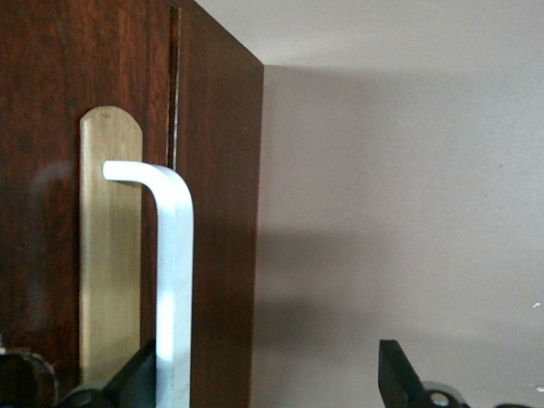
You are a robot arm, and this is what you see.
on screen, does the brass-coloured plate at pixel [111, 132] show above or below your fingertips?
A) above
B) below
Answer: A)
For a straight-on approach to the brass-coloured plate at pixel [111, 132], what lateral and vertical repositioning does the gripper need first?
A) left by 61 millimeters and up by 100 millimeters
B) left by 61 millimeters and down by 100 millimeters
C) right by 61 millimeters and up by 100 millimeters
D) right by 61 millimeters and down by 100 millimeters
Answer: A)
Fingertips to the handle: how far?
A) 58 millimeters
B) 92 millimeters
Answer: B)
